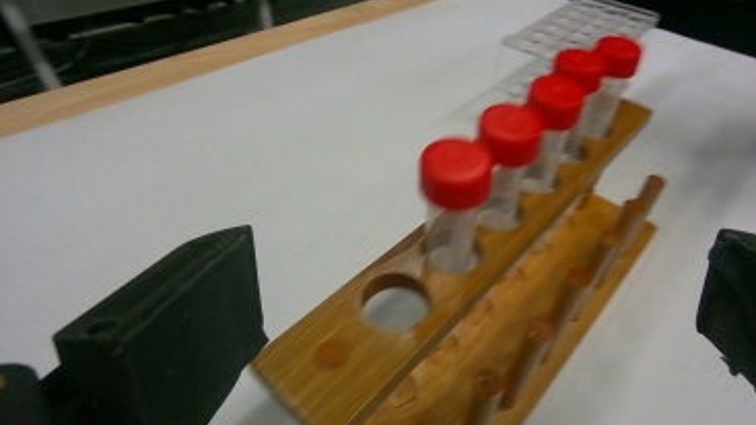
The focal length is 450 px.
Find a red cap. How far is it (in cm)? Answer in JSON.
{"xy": [456, 159], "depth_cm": 12.8}
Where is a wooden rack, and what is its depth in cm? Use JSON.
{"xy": [413, 399], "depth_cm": 19.5}
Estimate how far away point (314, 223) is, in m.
0.287
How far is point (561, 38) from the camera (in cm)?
36.0
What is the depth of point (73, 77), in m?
1.527
